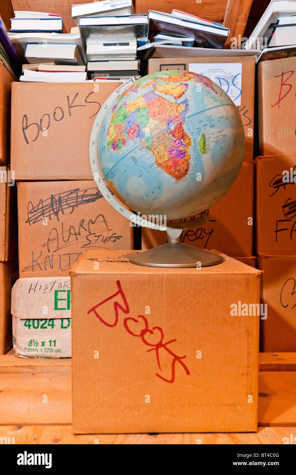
Q1. Looking at the cardboard box @ 163,346, how wide is it? I need it in mm.
A1. 364

Q2. How far off is the cardboard box @ 163,346 from the metal globe stand @ 176,254? I need it in mm.
A2. 191

Q3. how long the metal globe stand @ 176,254 in real life
I need it in mm.
A3. 193

